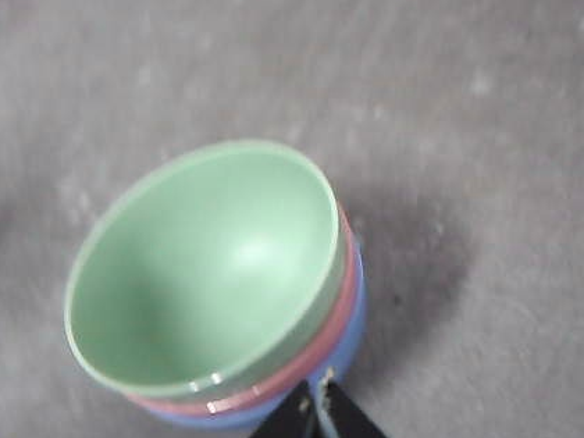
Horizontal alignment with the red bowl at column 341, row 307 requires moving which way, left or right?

Right.

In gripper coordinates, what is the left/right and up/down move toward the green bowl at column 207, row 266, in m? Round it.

Left by 0.07 m and down by 0.06 m.

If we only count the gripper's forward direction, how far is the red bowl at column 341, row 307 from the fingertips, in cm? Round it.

16 cm.

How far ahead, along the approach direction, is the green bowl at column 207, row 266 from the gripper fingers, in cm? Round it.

25 cm.

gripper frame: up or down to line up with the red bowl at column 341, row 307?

Down.

